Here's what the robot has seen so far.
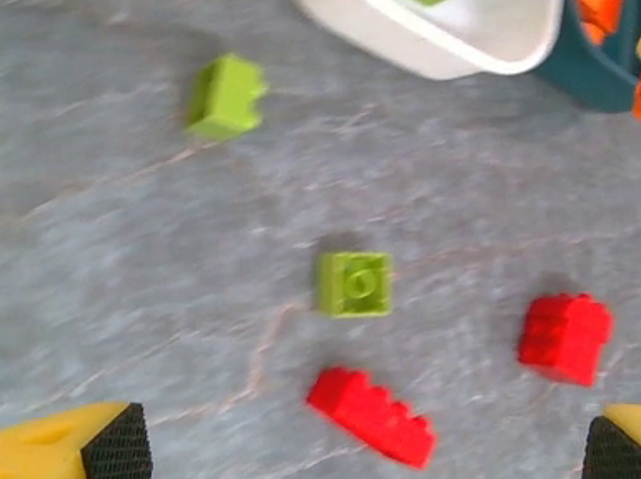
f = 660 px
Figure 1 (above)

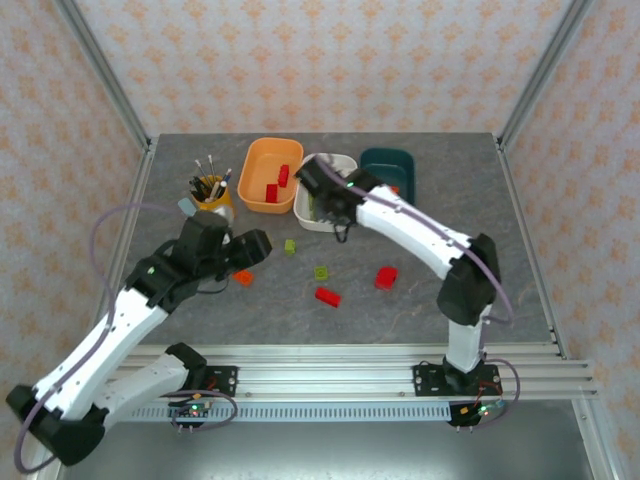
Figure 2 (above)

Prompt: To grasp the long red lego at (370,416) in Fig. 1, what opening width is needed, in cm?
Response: 2.8

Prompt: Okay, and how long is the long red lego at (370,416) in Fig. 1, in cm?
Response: 7.0

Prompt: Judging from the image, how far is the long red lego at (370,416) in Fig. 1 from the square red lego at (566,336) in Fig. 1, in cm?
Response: 15.1

